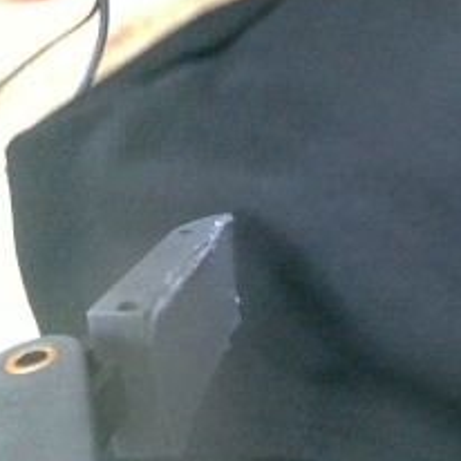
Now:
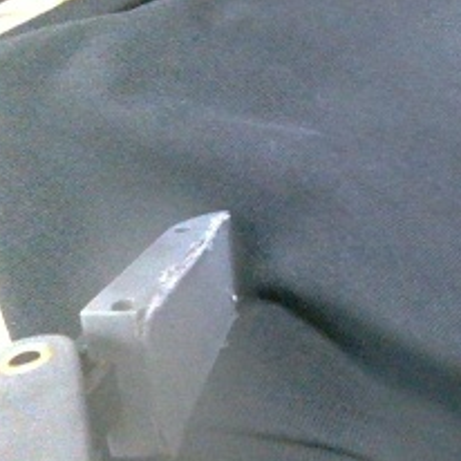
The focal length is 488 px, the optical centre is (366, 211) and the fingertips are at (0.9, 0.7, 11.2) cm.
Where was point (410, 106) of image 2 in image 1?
[392, 150]
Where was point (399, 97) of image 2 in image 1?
[382, 142]
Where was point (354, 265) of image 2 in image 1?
[349, 277]
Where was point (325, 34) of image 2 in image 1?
[316, 90]
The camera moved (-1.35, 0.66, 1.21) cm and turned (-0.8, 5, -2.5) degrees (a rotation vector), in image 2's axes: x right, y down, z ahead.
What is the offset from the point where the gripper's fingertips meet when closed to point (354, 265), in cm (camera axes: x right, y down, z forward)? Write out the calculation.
Match in image 1: (349, 277)
Lens distortion: small
With the camera's turn undone = (349, 277) rotated by (0.8, -5, 2.5) degrees = (303, 269)
Parallax in x = 303 − 354 = -51 px
Pixels from centre = 303 − 366 = -63 px
Depth = (focal length × move right − pixels from centre × move ahead) / parallax = (488 × (-1.35) − (-63) × 1.21) / (-51) = (-658.8 − (-76.23)) / (-51) = -582.57 / (-51) = 11.4 cm
Right of the camera = (x − centre x) × depth / focal length = (354 − 366) × 11.4 / 488 = -0.3 cm
Down from the camera = (y − centre y) × depth / focal length = (265 − 211) × 11.4 / 488 = 1.3 cm
Offset = (right, down, depth) − fingertips = (-0.3, 1.3, 11.4) − (0.9, 0.7, 11.2) = (-1.2, 0.6, 0.2) cm
Between the fingers? yes
